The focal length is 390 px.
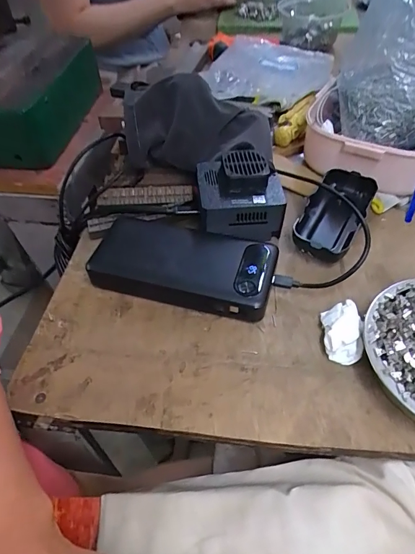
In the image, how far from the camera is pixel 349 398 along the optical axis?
0.272 meters

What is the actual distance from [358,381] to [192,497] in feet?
0.465

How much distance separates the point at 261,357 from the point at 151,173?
0.243m

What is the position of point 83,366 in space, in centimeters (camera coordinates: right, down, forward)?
(-9.4, 6.8, 29.7)

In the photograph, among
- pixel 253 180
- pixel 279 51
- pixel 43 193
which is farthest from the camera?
pixel 279 51

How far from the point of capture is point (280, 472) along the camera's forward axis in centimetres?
30.1

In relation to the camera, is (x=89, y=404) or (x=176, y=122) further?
(x=176, y=122)

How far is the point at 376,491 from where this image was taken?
0.261 meters

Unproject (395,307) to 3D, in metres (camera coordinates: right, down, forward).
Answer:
(0.138, 0.023, 0.287)

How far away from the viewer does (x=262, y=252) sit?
329 millimetres

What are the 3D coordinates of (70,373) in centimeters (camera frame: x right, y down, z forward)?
(-10.3, 7.2, 29.4)

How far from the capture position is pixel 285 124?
17.81 inches

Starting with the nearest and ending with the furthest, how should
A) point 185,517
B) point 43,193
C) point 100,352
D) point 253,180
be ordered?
point 185,517
point 100,352
point 253,180
point 43,193

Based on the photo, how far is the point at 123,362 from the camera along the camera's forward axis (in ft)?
0.972

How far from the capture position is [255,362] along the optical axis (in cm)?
29.4

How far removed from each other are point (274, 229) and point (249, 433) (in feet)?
0.606

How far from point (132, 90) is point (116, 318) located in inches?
9.47

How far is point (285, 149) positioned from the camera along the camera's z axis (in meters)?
0.456

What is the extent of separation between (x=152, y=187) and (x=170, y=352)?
0.187m

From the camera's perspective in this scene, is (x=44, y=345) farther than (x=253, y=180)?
No

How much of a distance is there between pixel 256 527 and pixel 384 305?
17.5 cm

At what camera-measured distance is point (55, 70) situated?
58.1 centimetres

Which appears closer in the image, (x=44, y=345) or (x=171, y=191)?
(x=44, y=345)
